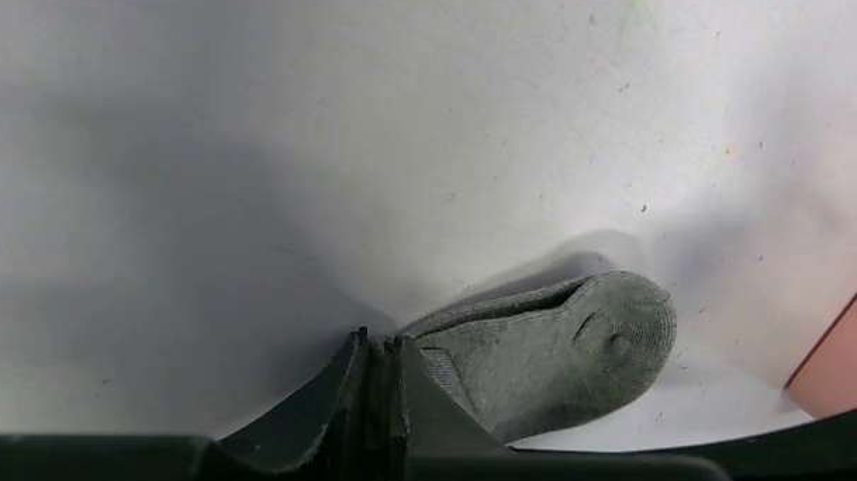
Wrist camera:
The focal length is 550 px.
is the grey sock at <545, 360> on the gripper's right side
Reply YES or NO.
YES
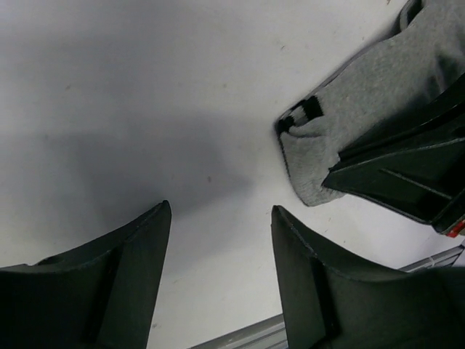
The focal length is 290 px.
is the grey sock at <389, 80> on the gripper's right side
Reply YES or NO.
YES
